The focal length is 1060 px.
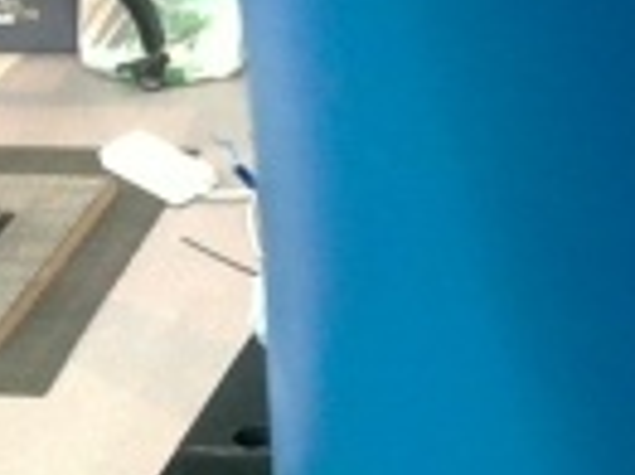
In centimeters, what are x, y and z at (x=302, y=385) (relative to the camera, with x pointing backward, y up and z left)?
(-5.6, -0.8, 0.1)

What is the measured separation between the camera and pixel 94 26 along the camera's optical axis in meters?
2.421

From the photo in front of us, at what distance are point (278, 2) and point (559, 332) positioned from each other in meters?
0.019

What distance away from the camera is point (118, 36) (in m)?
2.403

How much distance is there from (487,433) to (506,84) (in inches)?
0.64

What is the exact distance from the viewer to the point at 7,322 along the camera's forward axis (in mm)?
1687

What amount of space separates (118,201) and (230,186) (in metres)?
0.193

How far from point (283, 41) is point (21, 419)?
5.041 ft

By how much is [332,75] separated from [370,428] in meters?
0.017

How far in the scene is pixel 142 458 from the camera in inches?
55.33

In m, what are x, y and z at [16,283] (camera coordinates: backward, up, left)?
(-1.772, -0.075, 0.454)

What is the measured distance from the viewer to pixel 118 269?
178.1 centimetres

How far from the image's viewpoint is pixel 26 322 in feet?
5.563

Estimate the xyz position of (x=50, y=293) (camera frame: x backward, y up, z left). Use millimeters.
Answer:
(-1750, -89, 400)

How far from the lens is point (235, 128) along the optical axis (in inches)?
84.03

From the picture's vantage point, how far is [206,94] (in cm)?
227.6

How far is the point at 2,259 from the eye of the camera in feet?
6.017
